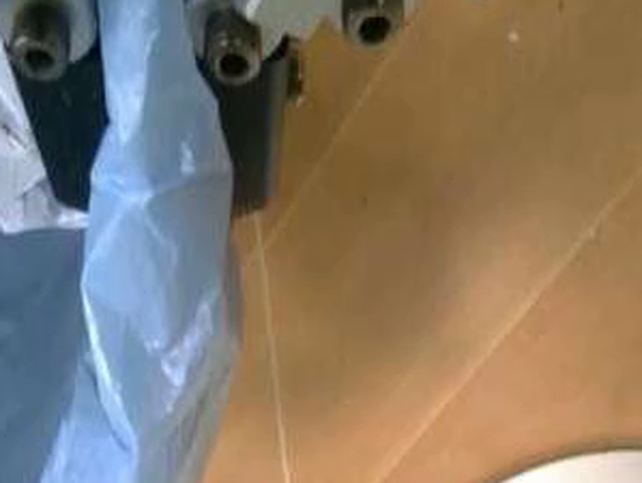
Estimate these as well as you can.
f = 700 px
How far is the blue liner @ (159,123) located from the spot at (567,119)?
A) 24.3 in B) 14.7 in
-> B
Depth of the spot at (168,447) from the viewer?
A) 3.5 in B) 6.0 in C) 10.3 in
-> A
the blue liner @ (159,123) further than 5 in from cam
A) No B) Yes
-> A
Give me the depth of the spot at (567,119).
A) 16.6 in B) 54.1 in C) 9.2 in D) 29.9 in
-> A
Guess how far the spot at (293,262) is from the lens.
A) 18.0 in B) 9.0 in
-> A
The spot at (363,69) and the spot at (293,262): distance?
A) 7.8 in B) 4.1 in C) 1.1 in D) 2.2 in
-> B
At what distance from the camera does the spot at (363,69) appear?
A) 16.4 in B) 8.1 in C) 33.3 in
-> A
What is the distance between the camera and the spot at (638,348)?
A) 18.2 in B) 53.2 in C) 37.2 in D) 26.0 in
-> A
